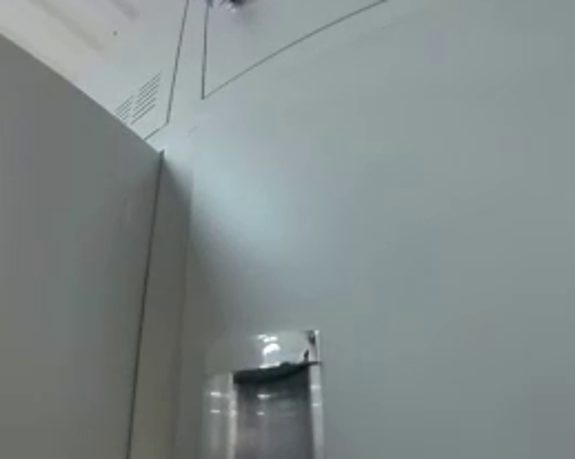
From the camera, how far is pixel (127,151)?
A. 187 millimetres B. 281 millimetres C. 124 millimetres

A

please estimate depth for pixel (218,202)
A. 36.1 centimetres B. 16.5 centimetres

B

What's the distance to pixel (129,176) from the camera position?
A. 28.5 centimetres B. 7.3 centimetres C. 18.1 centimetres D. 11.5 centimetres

C

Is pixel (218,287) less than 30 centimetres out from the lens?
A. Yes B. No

A

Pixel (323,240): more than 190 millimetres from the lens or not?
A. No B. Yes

A

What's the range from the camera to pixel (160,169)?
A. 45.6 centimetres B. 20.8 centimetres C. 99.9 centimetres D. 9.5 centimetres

B

